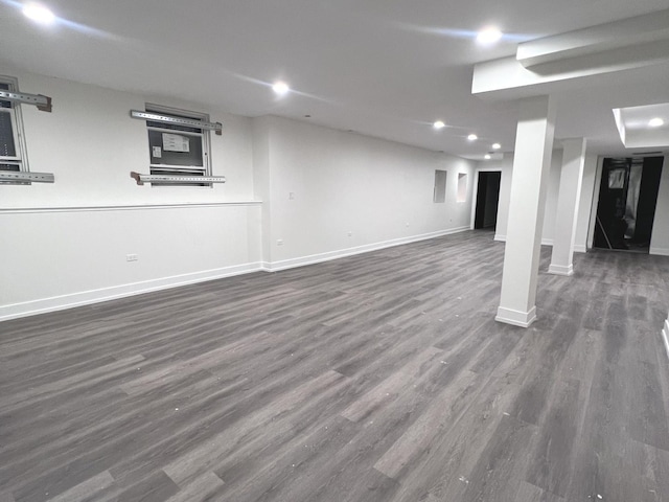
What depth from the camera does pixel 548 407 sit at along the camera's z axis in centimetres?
227

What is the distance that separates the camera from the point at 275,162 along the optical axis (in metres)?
5.64

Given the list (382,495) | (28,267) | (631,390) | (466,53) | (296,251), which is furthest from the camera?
(296,251)

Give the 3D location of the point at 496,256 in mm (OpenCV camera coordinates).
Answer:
(3498, 125, 7477)

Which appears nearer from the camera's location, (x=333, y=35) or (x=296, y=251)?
(x=333, y=35)

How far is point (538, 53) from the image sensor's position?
2.70 meters

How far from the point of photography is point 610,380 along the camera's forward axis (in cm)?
262

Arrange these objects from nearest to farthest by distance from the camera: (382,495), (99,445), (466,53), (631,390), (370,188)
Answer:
(382,495) < (99,445) < (631,390) < (466,53) < (370,188)

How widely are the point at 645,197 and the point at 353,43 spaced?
9.41 metres

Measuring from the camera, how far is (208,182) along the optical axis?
5.31 meters

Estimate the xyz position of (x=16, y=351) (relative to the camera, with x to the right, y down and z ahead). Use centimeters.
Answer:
(-268, 85, 291)

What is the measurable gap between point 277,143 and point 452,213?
7592 millimetres

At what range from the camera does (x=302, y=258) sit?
6379mm

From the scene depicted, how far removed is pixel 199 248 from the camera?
5.12 meters

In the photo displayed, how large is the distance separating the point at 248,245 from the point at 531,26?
4607mm

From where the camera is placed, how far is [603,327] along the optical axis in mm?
3645

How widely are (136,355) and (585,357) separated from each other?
3.84 metres

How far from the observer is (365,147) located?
738 centimetres

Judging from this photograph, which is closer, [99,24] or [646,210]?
[99,24]

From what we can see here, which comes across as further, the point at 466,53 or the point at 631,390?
the point at 466,53

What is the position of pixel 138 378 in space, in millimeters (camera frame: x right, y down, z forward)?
(-1447, 938, 2549)

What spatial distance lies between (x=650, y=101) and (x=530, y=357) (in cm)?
313

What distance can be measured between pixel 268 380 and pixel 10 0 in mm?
3046
